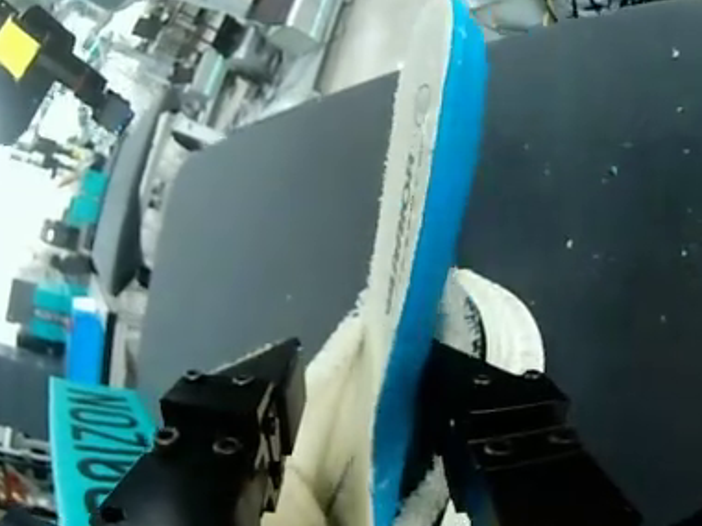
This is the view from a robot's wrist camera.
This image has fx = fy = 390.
* **point (279,13) camera depth:** 1559 mm.
* **point (163,325) camera depth:** 504 mm.
* **point (130,211) camera depth:** 1055 mm.
